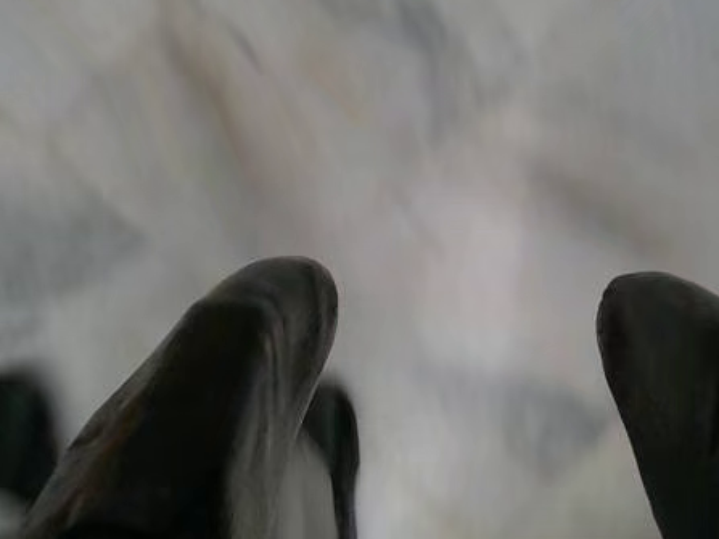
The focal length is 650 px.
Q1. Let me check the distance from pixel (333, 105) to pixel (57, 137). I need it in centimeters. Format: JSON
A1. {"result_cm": 26.9}

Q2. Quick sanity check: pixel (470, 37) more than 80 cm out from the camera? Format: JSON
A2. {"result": false}

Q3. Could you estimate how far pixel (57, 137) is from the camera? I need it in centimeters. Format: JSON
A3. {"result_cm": 64.3}

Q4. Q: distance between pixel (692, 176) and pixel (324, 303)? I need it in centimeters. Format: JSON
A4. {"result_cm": 58.8}

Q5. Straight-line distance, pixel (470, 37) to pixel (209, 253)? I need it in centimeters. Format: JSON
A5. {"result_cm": 32.2}

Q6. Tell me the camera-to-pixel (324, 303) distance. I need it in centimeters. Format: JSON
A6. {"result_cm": 9.8}

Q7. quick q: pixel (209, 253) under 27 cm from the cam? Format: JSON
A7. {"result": false}

